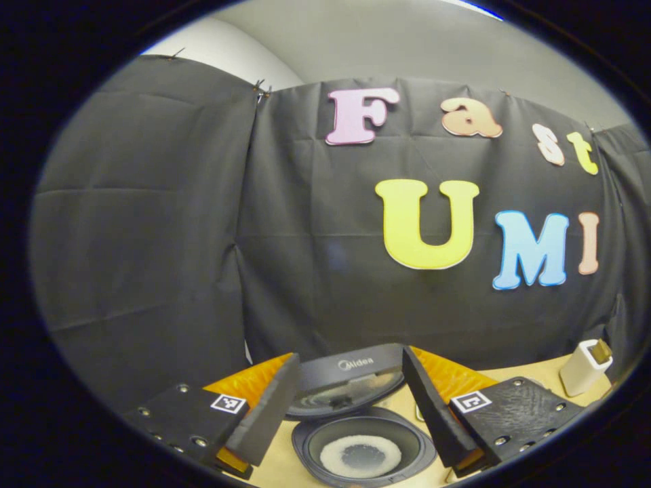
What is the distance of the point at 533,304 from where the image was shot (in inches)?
20.35

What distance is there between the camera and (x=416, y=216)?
652 millimetres

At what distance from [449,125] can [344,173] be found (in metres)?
0.48

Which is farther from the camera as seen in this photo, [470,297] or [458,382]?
[470,297]

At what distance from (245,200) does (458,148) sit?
0.85 meters

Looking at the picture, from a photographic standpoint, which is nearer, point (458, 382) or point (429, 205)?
point (458, 382)

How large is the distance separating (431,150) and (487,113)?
15.38 inches

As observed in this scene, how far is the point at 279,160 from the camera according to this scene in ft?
2.59

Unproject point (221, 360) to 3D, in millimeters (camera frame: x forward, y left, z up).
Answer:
(637, 409, -484)

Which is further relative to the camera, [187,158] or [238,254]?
[238,254]

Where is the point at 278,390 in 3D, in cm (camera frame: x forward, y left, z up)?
(9.1, 2.9, -9.0)

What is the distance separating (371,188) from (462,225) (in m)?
0.34

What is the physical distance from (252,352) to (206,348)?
28.1cm

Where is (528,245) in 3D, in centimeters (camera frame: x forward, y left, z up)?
(53.2, -73.5, 0.0)

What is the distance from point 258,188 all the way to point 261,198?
0.169 feet

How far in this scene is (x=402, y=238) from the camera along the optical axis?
665mm

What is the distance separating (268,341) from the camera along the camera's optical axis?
0.80 metres

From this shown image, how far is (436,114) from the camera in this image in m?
0.63

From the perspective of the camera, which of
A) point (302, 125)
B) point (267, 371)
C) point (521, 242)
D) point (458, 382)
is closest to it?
point (458, 382)

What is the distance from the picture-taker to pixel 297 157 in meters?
0.77

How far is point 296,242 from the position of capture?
0.77m

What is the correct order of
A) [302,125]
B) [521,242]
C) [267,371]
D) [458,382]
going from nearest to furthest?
[458,382] → [267,371] → [521,242] → [302,125]

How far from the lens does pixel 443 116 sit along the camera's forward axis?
615mm
